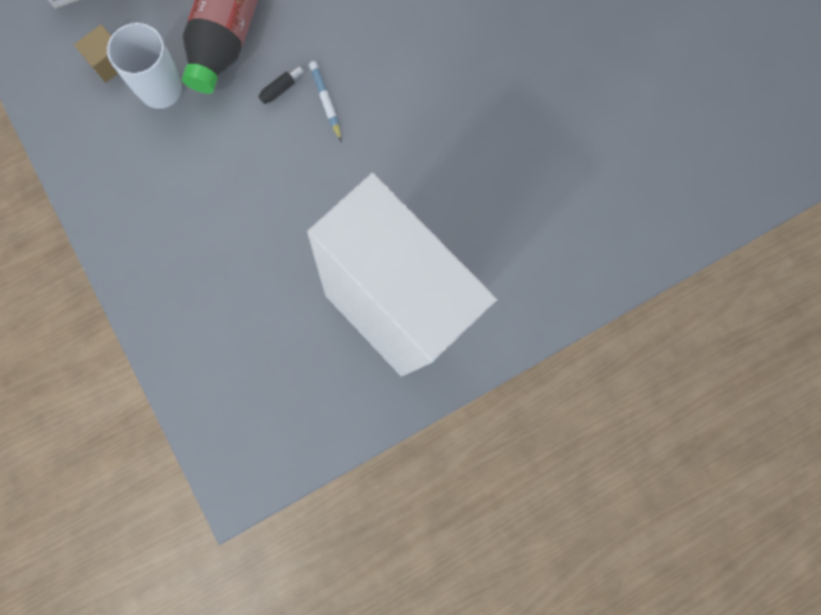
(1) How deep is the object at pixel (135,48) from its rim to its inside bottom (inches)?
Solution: Approximately 2.7 inches
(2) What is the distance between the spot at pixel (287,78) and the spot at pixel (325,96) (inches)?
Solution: Approximately 1.6 inches
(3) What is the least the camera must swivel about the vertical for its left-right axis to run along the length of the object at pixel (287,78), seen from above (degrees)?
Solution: Approximately 41 degrees
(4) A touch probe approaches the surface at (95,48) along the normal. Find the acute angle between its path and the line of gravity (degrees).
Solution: Approximately 0 degrees
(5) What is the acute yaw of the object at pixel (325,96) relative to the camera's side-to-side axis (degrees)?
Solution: Approximately 70 degrees
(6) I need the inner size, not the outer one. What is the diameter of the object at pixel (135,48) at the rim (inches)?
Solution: Approximately 1.8 inches
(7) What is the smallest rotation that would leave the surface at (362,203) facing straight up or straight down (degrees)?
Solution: Approximately 0 degrees
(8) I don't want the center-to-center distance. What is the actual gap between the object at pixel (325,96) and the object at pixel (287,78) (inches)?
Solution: Approximately 0.3 inches
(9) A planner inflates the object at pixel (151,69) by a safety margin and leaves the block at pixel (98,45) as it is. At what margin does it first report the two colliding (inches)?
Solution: Approximately 0.6 inches
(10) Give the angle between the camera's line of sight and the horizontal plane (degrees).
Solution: Approximately 81 degrees
